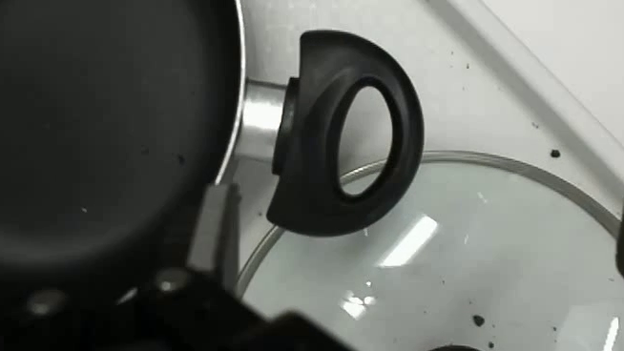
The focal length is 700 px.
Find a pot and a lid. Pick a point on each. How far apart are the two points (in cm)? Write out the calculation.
Pot: pixel (46, 72), depth: about 40.0 cm
Lid: pixel (504, 244), depth: about 37.9 cm
Gap across the image: about 27.2 cm
Depth gap = 40.0 - 37.9 = 2.1 cm
Straight-line distance = sqrt(gap across the image^2 + depth gap^2) = sqrt(27.2^2 + 2.1^2) = 27.3 cm
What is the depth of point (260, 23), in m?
0.41
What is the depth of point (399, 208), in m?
0.38
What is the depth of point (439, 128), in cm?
38.7
